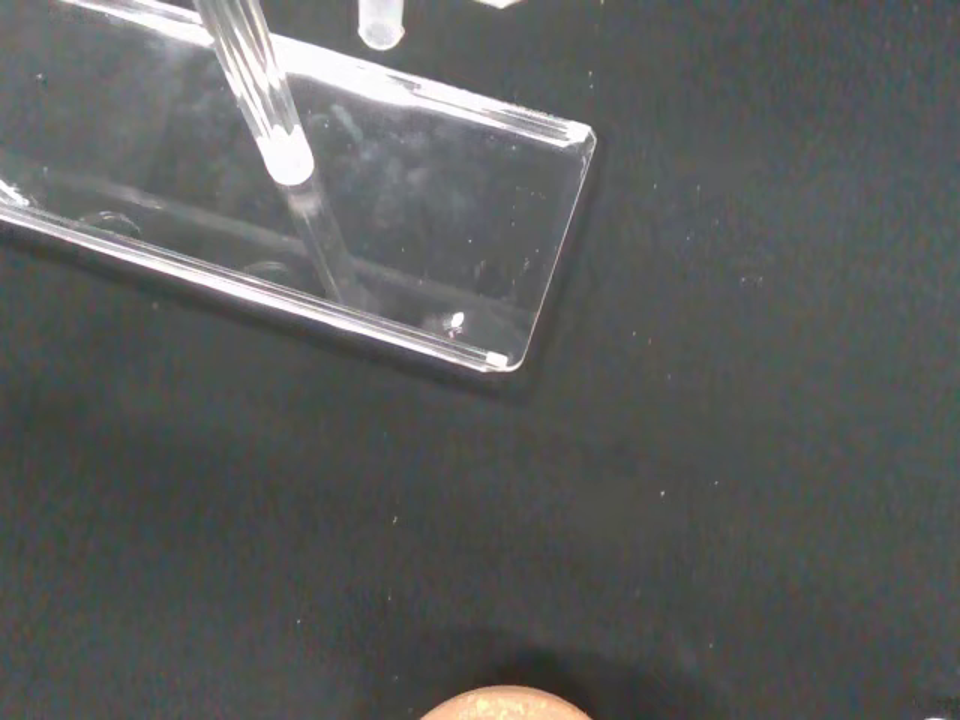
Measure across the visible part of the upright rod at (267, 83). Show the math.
Actual size ≈ 1.6 cm
Endpoints: (236, 97), (285, 76)
Size in pixels = √((285 − 236)² + (97 − 76)²) = 53 px
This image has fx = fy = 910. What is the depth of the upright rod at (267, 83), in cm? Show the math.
Distance = focal length × actual size / size in pixels = 910 × 1.6 / 53 = 27.5 cm
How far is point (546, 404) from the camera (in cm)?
30.2
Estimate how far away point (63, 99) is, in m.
0.334
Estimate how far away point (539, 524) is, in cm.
29.0
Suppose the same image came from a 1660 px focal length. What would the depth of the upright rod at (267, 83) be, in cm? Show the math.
Distance = focal length × actual size / size in pixels = 1660 × 1.6 / 53 = 50.1 cm
